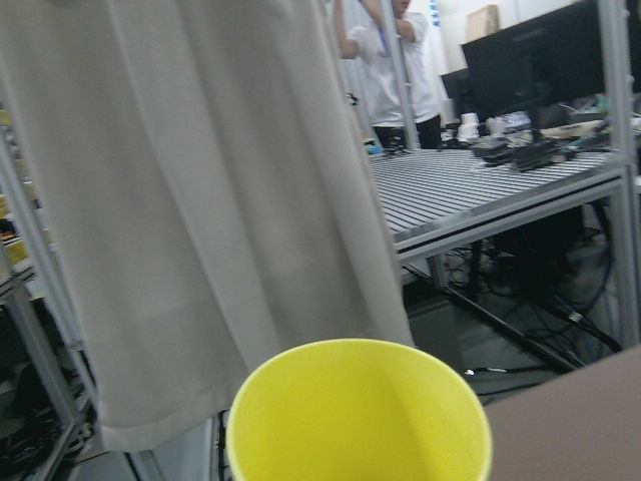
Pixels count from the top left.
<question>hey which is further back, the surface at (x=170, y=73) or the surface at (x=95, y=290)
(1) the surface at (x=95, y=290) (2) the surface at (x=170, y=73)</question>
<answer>(1) the surface at (x=95, y=290)</answer>
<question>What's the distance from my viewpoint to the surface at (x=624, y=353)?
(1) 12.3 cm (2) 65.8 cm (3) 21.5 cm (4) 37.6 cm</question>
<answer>(4) 37.6 cm</answer>
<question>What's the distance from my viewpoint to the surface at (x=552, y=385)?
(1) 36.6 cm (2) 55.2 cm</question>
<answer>(1) 36.6 cm</answer>
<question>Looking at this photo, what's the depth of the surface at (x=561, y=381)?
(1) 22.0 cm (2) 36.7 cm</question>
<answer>(2) 36.7 cm</answer>
